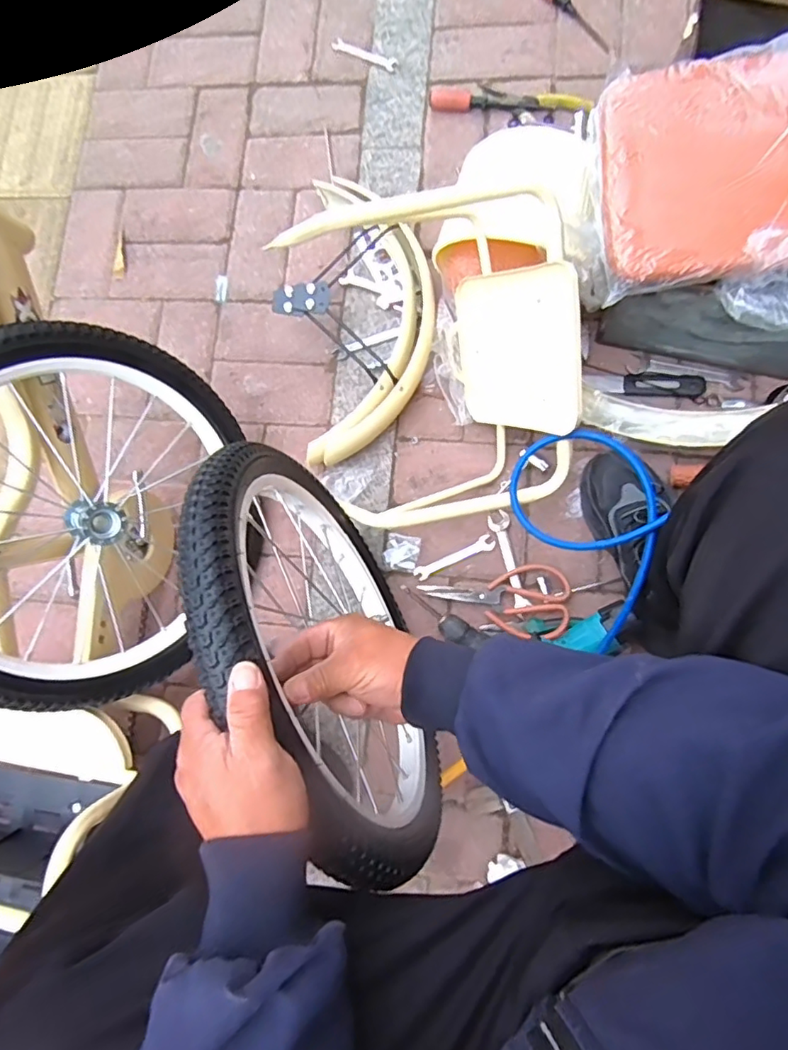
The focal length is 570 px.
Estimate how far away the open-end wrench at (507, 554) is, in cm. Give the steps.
Opposite edges: (497, 512), (518, 607)
Actual size across the view: about 13.8 cm
Size in the image = sqrt((518 - 497)^2 + (607 - 512)^2) = 97 px
Depth = focal length * actual size / size in the image = 570 * 13.8 / 97 = 81.1 cm
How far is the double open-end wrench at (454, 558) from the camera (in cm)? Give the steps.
Opposite edges: (413, 575), (495, 539)
Actual size across the view: about 12.7 cm
Size in the image = sqrt((495 - 413)^2 + (575 - 539)^2) = 90 px
Depth = focal length * actual size / size in the image = 570 * 12.7 / 90 = 80.4 cm
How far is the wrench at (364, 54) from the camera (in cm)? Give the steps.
Opposite edges: (331, 44), (397, 67)
Actual size across the view: about 11.7 cm
Size in the image = sqrt((397 - 331)^2 + (67 - 44)^2) = 70 px
Depth = focal length * actual size / size in the image = 570 * 11.7 / 70 = 95.3 cm
